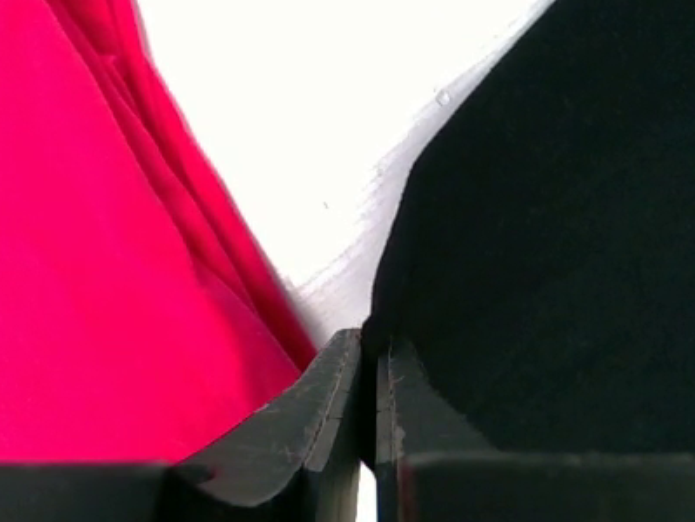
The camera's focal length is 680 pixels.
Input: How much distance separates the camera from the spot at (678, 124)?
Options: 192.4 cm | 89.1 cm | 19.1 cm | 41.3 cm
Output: 19.1 cm
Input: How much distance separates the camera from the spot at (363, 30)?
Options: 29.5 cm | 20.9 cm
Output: 20.9 cm
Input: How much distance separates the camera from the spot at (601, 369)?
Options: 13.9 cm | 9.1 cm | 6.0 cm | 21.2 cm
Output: 21.2 cm
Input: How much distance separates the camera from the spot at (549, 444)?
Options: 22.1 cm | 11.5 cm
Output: 22.1 cm
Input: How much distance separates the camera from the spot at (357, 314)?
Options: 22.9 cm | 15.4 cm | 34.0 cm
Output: 22.9 cm
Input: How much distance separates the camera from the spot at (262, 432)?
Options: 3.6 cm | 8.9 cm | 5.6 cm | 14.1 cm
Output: 8.9 cm
